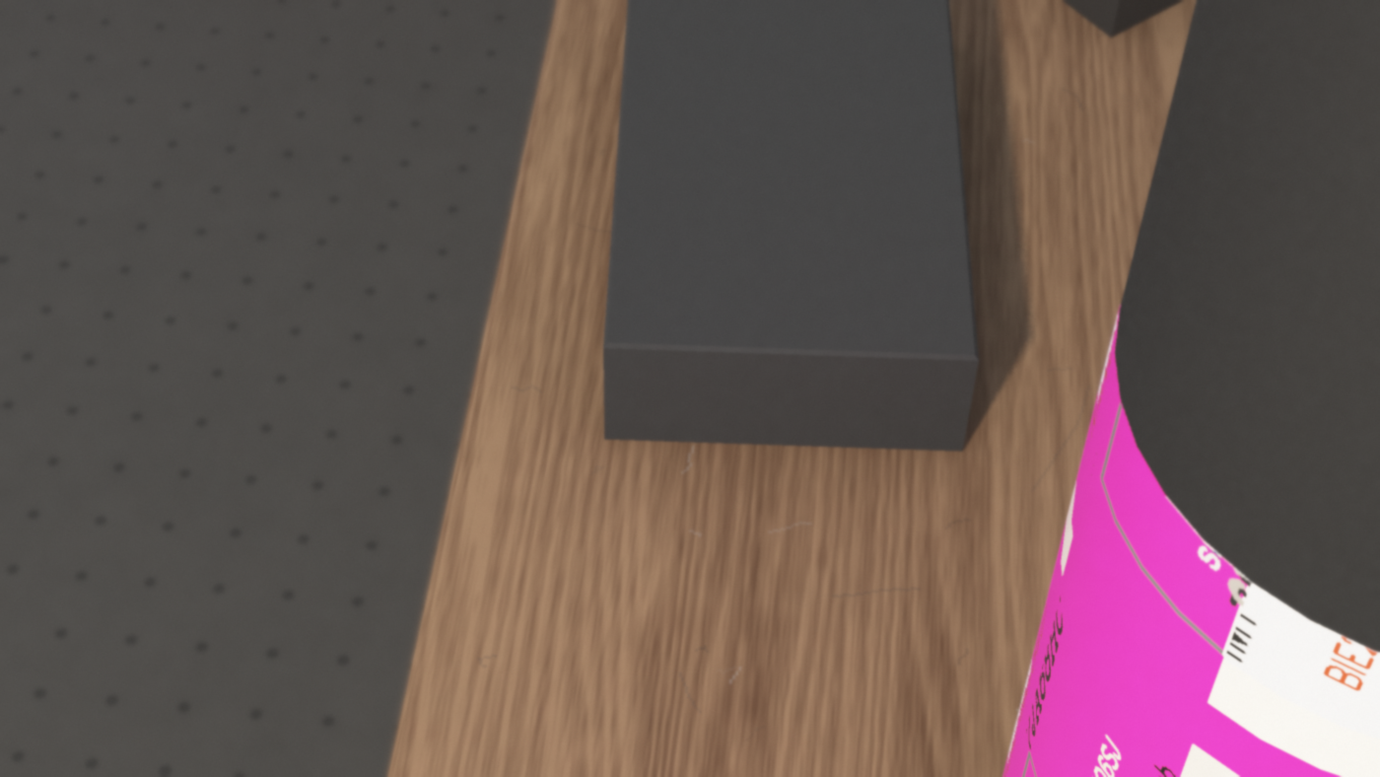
camera range to the point at (1150,314):
0.254 m
real distance the point at (1126,498) to the box at (790,228):
0.202 m
measured depth of the box at (790,228):
0.463 m
camera-to-point at (714,428) distance:
0.459 m
